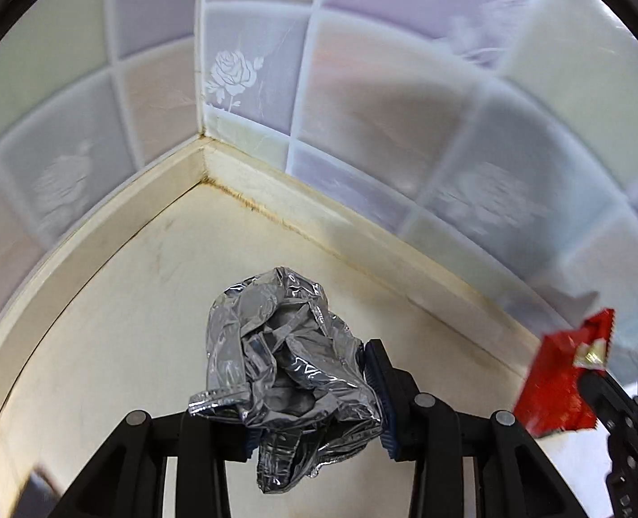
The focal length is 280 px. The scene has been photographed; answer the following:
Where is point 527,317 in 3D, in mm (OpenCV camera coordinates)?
(149, 39, 153)

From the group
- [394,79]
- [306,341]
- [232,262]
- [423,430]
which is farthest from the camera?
[232,262]

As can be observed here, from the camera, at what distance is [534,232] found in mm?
116

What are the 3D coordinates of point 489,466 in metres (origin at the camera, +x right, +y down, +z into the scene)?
(0.044, 0.052, 0.045)

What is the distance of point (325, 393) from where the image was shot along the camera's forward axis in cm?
7.2

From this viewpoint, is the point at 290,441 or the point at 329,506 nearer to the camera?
the point at 290,441

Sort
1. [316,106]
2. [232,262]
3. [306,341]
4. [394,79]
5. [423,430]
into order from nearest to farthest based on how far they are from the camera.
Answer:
1. [423,430]
2. [306,341]
3. [394,79]
4. [316,106]
5. [232,262]

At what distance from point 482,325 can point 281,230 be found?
6.44 inches

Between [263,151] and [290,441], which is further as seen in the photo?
[263,151]

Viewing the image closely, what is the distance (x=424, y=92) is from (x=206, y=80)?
0.492ft

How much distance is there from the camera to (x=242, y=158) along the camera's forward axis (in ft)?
0.63

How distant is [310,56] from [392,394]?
6.12 inches

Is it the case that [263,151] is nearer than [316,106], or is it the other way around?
[316,106]

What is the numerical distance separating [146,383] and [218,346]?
0.10m

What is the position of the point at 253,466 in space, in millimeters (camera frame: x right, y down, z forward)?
(-36, 114, 118)

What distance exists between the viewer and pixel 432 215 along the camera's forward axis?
15.2 cm

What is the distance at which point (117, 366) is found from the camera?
5.07 inches

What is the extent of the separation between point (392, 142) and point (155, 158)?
0.605 ft

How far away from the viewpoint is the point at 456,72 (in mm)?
89

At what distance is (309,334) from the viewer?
8.5cm

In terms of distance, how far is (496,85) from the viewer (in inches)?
3.24

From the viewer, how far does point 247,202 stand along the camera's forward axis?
212 mm

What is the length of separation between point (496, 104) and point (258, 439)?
6.05 inches
